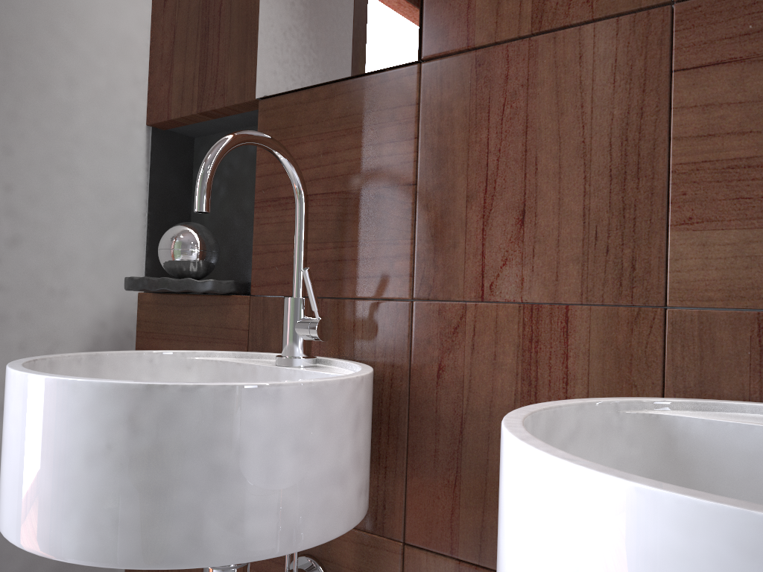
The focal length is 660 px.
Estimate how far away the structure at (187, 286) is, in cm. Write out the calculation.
Endpoints: (124, 283), (250, 288)
True span ≈ 22.1 cm
Apparent span = √((250 - 124)² + (288 - 283)²) = 126 px
Distance from the camera = focal length × true span / apparent span = 660 × 22.1 / 126 = 115.8 cm
